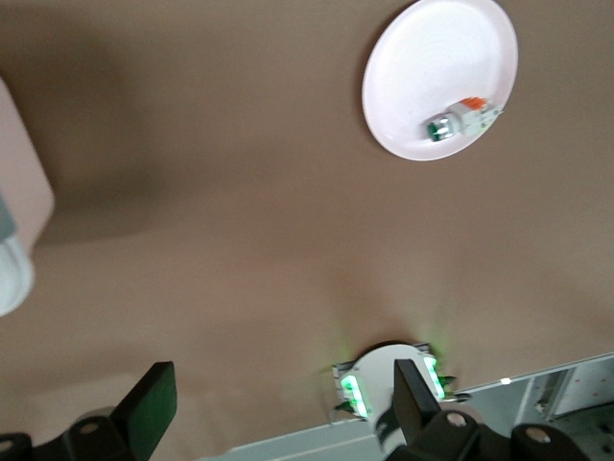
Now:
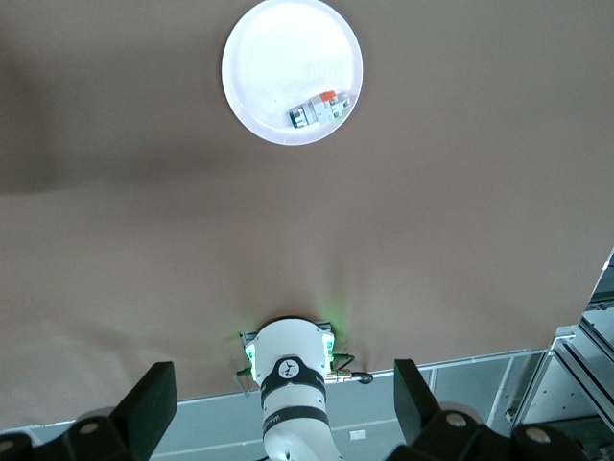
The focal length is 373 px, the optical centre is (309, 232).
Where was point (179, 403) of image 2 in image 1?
[260, 442]
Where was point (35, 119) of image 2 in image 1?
[139, 150]
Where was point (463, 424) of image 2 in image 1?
on the gripper
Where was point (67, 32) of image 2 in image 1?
[189, 47]
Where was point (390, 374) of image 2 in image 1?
[476, 389]
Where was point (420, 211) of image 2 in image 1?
[539, 220]
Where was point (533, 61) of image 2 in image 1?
out of view
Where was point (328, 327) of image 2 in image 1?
[426, 349]
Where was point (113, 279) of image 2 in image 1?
[207, 321]
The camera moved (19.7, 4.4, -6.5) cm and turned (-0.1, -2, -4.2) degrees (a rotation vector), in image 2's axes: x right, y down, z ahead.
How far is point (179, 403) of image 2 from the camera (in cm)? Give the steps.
In image 1: (260, 442)
Lens distortion: small
With the camera's turn undone = (260, 442) rotated by (0.1, 2, 4.2) degrees = (258, 437)
Shift in x = 258 - 179 = 79 px
Pixels from centre = 258 - 309 = -51 px
Depth = (focal length · move right - pixels from centre · move ahead) / shift = (373 · 19.7 - (-51) · (-6.5)) / 79 = (7348.1 - 331.5) / 79 = 7016.6 / 79 = 88.8 cm
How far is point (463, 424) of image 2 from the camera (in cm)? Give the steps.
In image 1: it moves with the camera, so can't triangulate
Depth by eye ≈ 10.1 cm
